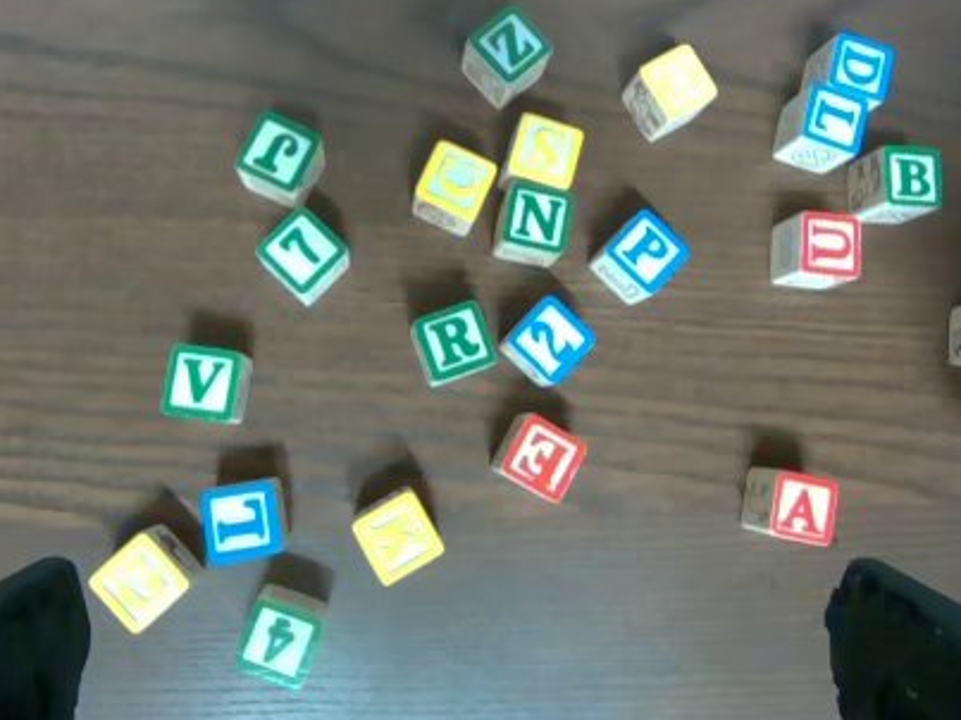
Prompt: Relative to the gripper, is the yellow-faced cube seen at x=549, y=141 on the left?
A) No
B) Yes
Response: A) No

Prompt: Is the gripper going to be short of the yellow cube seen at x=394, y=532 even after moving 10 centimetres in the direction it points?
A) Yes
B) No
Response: A) Yes

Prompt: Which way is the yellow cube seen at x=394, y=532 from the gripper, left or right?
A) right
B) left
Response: B) left

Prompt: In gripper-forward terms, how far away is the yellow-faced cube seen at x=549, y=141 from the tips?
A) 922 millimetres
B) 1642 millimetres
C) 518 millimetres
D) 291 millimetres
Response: D) 291 millimetres

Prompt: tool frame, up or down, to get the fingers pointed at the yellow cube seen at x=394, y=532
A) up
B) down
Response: B) down

